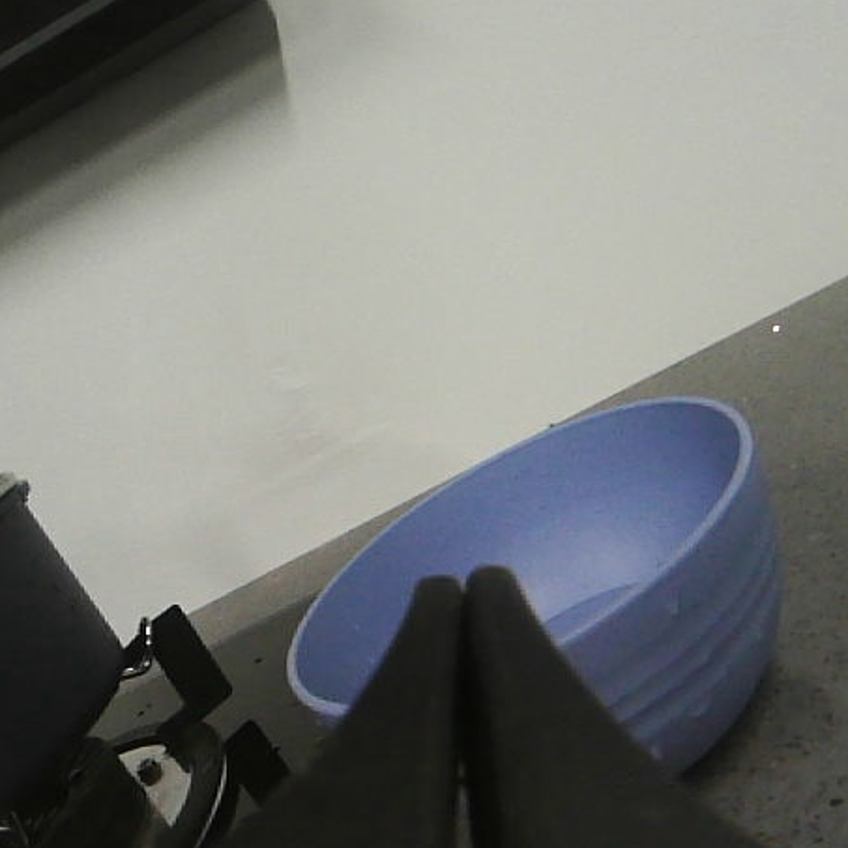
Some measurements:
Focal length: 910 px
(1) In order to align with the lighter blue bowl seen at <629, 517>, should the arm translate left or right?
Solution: Right, no doubt.
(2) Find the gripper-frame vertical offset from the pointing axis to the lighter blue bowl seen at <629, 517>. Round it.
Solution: The gripper should go 0.09 m down.
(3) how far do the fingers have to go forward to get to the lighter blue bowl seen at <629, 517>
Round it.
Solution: About 0.19 m, forward only.
